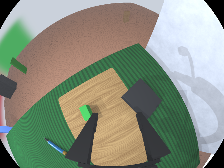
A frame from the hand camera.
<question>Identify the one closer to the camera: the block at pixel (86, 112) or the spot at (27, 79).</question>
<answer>the block at pixel (86, 112)</answer>
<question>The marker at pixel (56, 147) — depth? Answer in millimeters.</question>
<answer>187 mm</answer>
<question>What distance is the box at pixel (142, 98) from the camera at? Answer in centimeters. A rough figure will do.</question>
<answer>24 cm</answer>
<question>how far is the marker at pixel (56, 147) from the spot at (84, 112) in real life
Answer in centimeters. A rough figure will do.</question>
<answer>23 cm</answer>
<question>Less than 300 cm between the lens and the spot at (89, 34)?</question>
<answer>yes</answer>
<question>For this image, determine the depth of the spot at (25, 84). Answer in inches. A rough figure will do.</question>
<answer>43 in</answer>
